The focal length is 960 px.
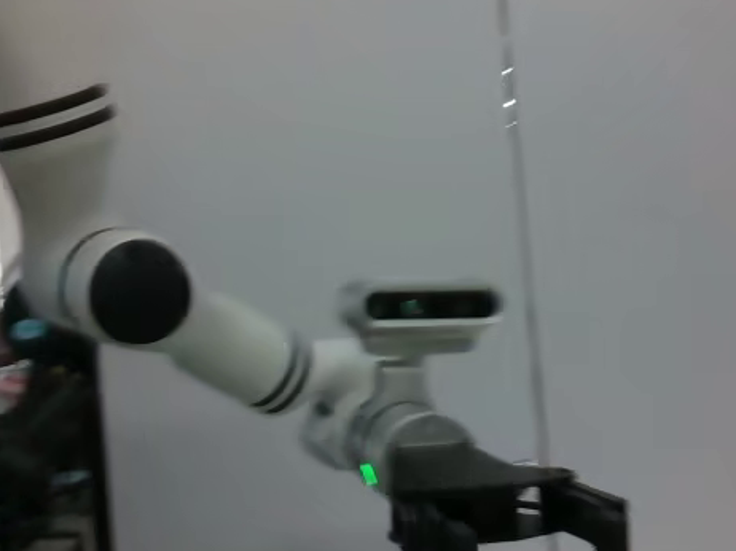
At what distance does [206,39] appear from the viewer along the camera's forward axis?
2.845 feet

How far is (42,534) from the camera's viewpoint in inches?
151.64

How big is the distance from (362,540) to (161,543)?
17.8 cm

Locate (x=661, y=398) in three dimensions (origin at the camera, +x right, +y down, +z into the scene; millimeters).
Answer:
(260, 109, 849)

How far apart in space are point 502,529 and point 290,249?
0.44m

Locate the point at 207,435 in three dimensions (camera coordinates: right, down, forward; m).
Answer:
(-0.143, 0.143, 0.870)

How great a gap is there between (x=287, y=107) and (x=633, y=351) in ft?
1.24

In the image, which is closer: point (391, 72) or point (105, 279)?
point (105, 279)

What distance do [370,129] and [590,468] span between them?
1.177 feet

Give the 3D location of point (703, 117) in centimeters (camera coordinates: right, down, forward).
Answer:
(29.9, -14.1, 85.4)

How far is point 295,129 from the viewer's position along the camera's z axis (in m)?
0.86

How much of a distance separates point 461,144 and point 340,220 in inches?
5.05

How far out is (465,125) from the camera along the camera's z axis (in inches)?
33.85

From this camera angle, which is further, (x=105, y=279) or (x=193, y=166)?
(x=193, y=166)

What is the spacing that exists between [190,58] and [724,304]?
1.714 ft

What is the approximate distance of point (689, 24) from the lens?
0.86 metres

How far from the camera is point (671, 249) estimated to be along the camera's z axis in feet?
2.79

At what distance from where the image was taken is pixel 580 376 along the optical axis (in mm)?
852

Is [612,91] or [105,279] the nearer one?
[105,279]

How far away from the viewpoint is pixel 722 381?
848 millimetres

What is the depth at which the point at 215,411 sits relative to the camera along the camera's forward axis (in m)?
0.87
